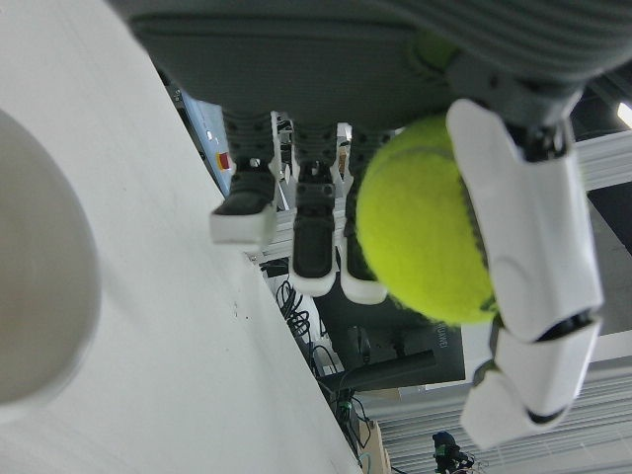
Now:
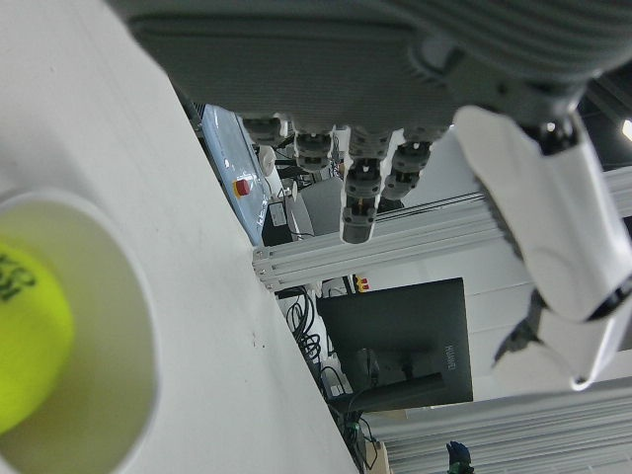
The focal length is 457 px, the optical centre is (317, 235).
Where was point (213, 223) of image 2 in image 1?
[191, 189]
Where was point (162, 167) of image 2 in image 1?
[131, 125]
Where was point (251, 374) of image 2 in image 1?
[232, 344]
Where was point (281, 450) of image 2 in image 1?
[266, 422]
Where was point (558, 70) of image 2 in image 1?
on the gripper
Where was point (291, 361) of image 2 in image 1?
[278, 336]
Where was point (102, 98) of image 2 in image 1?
[61, 46]
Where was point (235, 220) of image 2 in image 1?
[216, 189]
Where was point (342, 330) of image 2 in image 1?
[333, 311]
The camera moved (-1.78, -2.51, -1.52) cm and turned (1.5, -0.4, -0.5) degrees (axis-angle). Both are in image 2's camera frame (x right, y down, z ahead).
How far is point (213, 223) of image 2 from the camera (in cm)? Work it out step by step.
Same point in image 1: (191, 189)
Lens distortion: small
Without the rotation = (191, 189) rotated by (-1.5, 0.4, 0.5) degrees = (195, 200)
Parallax in y = 200 - 223 = -23 px
Pixels from centre = 200 - 235 = -35 px
Depth = (focal length · move down - pixels from centre · move ahead) / parallax = (457 · (-2.51) - (-35) · (-1.52)) / (-23) = (-1147.07 - 53.2) / (-23) = -1200.27 / (-23) = 52.2 cm
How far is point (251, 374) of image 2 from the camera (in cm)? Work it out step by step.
Same point in image 1: (232, 344)
Lens distortion: small
Without the rotation = (232, 344) rotated by (-1.5, 0.4, 0.5) degrees = (234, 356)
Parallax in y = 356 - 374 = -18 px
Pixels from centre = 356 - 235 = 121 px
Depth = (focal length · move down - pixels from centre · move ahead) / parallax = (457 · (-2.51) - 121 · (-1.52)) / (-18) = (-1147.07 - (-183.92)) / (-18) = -963.15 / (-18) = 53.5 cm
